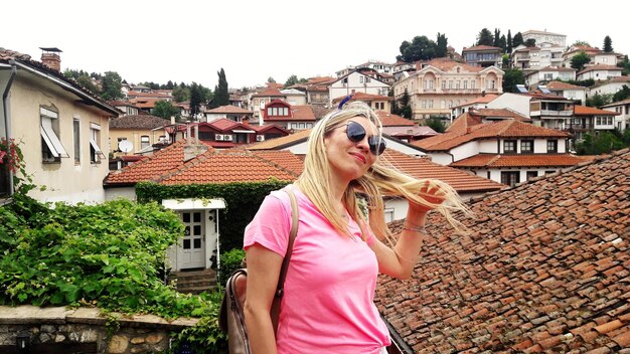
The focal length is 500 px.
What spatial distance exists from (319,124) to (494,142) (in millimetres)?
37158

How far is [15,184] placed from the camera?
7.38 m

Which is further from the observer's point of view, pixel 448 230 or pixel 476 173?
pixel 476 173

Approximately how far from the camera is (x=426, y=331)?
22.4ft

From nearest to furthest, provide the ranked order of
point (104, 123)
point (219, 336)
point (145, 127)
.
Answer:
1. point (219, 336)
2. point (104, 123)
3. point (145, 127)

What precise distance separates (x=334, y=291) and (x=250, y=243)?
14.7 inches

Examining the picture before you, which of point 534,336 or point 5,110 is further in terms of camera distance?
point 5,110

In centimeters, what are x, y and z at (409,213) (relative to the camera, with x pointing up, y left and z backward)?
(-18, -46, -240)

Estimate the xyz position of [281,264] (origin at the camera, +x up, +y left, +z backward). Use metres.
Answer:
(-0.32, 0.12, -1.81)

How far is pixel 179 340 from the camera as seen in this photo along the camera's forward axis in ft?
14.0

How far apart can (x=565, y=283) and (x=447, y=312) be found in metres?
1.62

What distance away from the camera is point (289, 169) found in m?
18.4

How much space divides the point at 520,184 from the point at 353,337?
420 inches

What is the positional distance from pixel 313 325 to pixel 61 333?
3.12 metres

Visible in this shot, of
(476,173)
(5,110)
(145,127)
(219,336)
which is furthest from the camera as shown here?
(145,127)

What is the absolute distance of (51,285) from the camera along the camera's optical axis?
4.49 m

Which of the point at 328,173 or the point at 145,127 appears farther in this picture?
the point at 145,127

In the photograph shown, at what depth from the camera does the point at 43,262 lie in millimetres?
4902

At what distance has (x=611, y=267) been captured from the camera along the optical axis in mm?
6121

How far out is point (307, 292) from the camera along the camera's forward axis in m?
1.85

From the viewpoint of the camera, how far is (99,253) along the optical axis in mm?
5211

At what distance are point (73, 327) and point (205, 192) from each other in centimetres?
1103

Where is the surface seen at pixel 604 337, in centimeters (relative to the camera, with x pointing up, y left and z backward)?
(-159, -286, -491)
